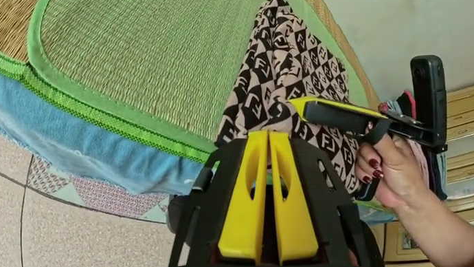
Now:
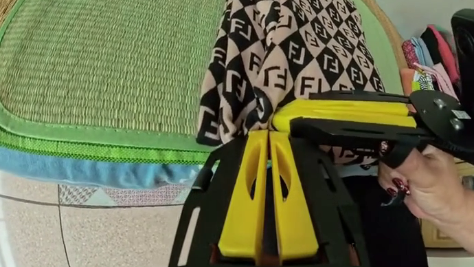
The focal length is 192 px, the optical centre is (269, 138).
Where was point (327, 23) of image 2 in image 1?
[322, 77]
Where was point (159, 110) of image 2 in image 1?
[189, 113]
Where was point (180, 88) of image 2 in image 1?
[207, 101]
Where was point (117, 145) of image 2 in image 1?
[149, 130]
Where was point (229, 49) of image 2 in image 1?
[252, 79]
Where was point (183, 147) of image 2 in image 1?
[203, 148]
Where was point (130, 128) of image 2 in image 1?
[164, 119]
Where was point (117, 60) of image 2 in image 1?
[162, 60]
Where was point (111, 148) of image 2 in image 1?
[143, 131]
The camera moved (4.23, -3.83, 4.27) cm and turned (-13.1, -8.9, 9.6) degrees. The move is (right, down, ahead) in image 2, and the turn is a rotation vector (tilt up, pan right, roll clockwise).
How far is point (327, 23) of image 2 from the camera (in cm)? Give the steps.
In image 1: (322, 77)
Lens distortion: too large to triangulate
Estimated depth ≈ 30.9 cm
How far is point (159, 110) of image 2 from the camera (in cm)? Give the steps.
In image 1: (189, 113)
Lens distortion: too large to triangulate
Estimated depth ≈ 17.5 cm
